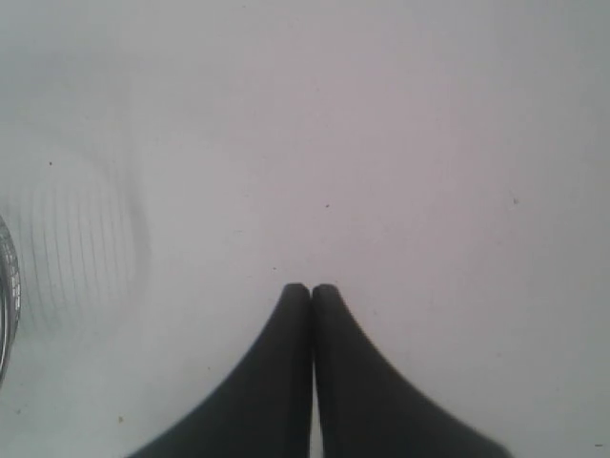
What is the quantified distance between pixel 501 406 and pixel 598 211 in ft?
0.39

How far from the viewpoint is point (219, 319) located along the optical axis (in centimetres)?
27.2

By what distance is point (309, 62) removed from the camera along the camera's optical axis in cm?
26.1

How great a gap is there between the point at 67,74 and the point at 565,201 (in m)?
0.28

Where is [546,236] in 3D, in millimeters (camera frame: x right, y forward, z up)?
(132, 258, -15)

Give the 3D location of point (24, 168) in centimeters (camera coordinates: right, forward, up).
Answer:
(-16.1, 27.3, 2.3)

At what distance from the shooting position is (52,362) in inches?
10.98

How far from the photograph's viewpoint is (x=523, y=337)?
0.26 metres

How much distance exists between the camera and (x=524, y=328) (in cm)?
26.1

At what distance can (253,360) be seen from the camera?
84mm

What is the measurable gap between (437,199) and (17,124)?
0.796 ft

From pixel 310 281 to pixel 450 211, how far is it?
0.09 meters

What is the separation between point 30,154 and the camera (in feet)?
0.90

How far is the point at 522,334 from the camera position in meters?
0.26

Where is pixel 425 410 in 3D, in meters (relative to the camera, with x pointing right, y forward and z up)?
(0.017, 0.066, -0.028)

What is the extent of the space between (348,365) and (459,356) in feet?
0.68

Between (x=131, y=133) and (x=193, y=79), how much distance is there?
4.7cm

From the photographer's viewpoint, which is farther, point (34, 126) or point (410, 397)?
point (34, 126)

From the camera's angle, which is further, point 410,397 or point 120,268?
point 120,268

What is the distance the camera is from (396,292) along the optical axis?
0.26 m
